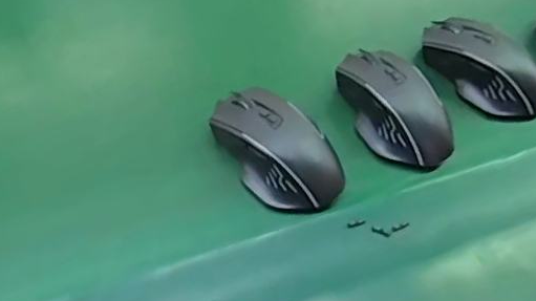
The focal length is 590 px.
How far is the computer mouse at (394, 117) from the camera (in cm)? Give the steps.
Edge pixels: (367, 50), (423, 170)
Actual span: about 10.9 cm
Span in pixels = sqrt((423 - 367)^2 + (170 - 50)^2) = 132 px
Depth = focal length * actual span / span in pixels = 590 * 10.9 / 132 = 48.7 cm
